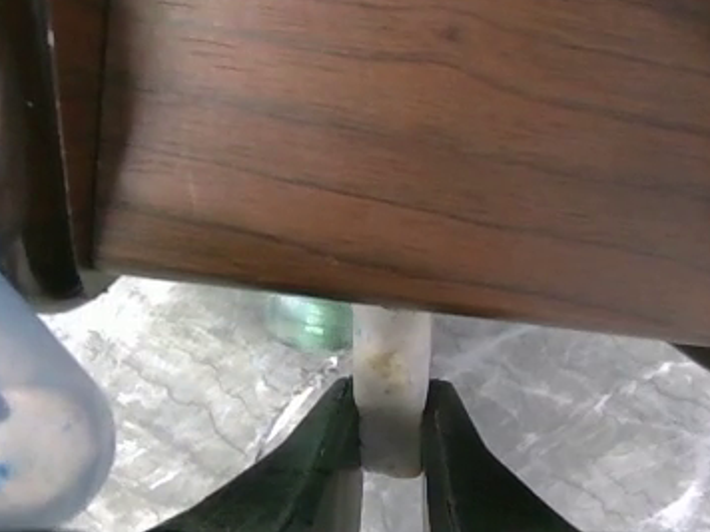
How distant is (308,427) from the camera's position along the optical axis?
116mm

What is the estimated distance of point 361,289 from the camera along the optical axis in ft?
0.249

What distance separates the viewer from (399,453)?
0.452 ft

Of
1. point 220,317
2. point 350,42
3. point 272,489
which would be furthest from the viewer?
point 220,317

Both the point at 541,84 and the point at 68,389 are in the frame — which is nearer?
the point at 68,389

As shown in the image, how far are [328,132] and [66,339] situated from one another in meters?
0.111

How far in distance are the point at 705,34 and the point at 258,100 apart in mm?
42

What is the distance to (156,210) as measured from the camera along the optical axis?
72 millimetres

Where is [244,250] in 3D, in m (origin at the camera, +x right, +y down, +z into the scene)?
(-0.010, -0.001, 0.074)

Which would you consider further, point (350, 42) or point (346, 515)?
point (346, 515)

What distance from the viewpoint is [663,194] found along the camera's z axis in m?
0.075

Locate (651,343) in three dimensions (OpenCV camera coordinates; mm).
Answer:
(67, 18, 172)

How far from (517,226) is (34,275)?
0.142ft

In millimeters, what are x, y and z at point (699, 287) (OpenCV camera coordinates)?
(35, 2, 78)

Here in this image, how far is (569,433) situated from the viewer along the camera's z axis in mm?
176

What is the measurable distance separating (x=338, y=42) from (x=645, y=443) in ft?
0.467

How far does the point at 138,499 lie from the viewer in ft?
0.564

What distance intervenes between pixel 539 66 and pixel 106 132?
39 millimetres

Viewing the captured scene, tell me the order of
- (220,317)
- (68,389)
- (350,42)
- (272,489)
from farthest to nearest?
(220,317) → (272,489) → (350,42) → (68,389)

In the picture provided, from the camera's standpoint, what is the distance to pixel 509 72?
0.072 metres

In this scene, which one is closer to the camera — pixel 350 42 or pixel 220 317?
pixel 350 42

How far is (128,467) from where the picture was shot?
0.170m
